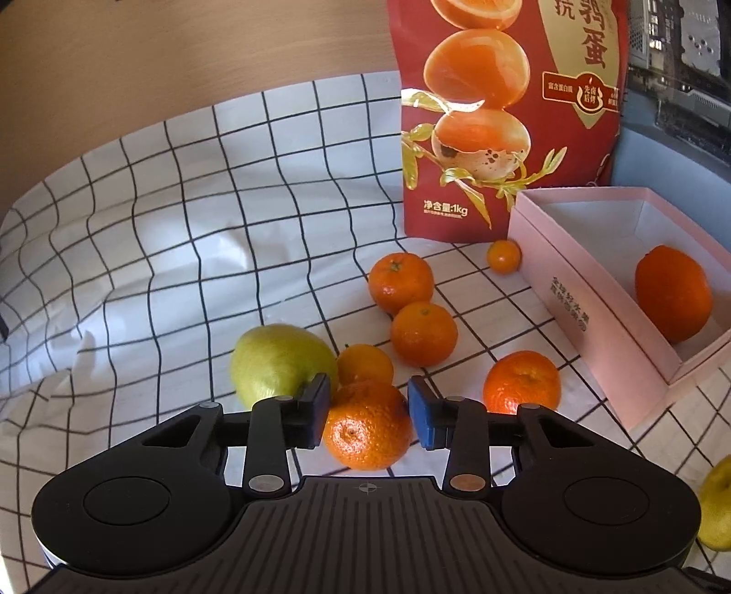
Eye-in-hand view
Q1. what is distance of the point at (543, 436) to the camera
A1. 0.071 meters

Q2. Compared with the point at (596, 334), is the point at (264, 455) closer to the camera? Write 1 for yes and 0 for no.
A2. 1

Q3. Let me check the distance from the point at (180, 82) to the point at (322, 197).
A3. 0.175 meters

